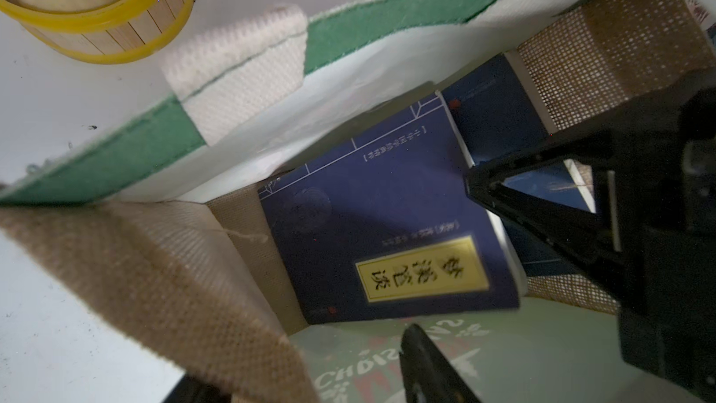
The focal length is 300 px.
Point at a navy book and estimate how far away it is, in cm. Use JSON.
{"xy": [421, 228], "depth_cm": 21.1}
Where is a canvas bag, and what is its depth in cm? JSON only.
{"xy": [391, 37], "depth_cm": 10.4}
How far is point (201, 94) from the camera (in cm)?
7.3
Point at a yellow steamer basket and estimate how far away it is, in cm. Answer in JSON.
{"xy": [115, 34], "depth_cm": 24.9}
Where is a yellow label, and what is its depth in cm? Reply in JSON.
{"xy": [456, 261], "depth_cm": 20.6}
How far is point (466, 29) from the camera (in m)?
0.125
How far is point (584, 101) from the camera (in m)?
0.167
